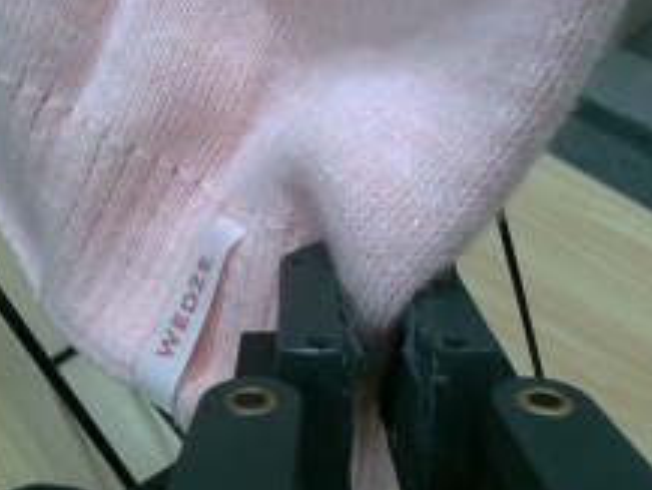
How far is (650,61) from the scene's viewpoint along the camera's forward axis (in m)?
1.441

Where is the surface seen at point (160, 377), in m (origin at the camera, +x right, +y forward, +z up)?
(-0.034, 0.132, -0.027)

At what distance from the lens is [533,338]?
1.086 feet

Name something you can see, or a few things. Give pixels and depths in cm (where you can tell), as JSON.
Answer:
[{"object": "wire stand", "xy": [61, 359]}, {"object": "beanie", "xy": [241, 76], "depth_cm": 12.5}, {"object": "small white label", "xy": [187, 308], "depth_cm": 13.2}]

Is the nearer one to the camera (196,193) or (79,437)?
(196,193)

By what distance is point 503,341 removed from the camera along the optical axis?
33.2 centimetres

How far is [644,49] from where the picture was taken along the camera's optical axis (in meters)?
1.472

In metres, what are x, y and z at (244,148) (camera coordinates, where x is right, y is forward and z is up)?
(-0.016, 0.129, 0.019)

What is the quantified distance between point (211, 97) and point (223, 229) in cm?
2.6

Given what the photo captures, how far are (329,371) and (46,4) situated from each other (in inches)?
3.56

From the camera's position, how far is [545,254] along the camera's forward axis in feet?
1.209

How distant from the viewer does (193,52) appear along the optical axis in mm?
123

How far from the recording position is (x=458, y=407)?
0.250 feet

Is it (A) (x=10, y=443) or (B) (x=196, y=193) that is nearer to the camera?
(B) (x=196, y=193)

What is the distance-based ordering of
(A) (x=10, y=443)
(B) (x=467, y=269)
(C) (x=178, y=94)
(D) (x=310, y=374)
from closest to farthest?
(D) (x=310, y=374) → (C) (x=178, y=94) → (A) (x=10, y=443) → (B) (x=467, y=269)

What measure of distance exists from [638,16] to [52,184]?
162.7 centimetres

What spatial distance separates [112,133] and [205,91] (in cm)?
2.1

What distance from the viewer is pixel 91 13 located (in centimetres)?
12.4
